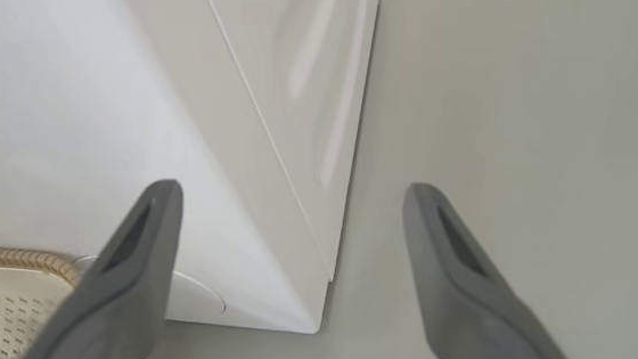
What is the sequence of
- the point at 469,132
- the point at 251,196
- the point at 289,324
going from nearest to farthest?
1. the point at 251,196
2. the point at 289,324
3. the point at 469,132

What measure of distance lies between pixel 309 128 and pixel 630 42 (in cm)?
32.2

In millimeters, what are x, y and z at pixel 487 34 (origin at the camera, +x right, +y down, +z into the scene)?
(161, -138, 542)

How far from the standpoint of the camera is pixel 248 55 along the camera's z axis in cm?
25.9

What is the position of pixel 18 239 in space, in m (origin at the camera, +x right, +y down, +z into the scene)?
(-0.185, 0.038, 0.342)

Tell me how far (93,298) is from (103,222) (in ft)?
0.784

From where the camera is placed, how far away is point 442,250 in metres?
0.088

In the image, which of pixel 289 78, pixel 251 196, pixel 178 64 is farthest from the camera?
pixel 289 78

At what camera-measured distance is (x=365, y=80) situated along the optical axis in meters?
0.528

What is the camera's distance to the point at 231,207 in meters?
0.260

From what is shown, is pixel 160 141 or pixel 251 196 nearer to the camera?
pixel 160 141

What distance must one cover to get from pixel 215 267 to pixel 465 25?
0.370 m

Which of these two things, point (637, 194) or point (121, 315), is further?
point (637, 194)

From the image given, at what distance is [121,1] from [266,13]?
4.72 inches

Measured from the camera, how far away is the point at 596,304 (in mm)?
382

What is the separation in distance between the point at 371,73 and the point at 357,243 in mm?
183

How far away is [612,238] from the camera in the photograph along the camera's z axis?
1.326ft

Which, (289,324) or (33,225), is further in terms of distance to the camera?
(289,324)

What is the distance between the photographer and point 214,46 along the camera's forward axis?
0.744ft

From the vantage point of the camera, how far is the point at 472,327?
0.077 m

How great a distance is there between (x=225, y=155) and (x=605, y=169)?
31.8 centimetres

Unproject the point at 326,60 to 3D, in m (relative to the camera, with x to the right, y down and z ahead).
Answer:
(0.005, -0.083, 0.393)

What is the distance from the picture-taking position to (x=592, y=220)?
1.357 feet
